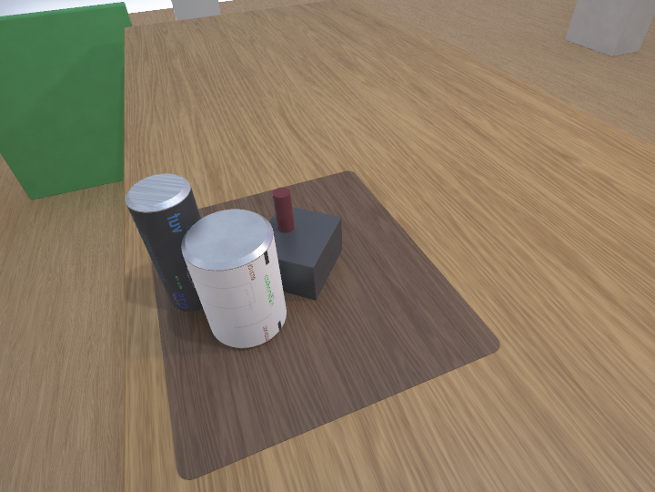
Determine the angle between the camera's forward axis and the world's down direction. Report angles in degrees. 48
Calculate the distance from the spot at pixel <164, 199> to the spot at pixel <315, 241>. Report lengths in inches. 5.9
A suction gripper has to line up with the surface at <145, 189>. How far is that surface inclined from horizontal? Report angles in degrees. 0
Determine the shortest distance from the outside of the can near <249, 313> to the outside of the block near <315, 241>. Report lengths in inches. 0.2
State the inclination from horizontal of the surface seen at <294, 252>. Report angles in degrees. 0
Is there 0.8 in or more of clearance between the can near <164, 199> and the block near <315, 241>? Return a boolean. true
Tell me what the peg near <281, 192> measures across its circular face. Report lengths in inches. 0.7
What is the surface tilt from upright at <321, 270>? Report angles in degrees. 0
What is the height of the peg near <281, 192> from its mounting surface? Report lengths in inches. 1.8
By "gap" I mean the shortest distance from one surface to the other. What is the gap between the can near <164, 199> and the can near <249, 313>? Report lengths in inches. 0.2
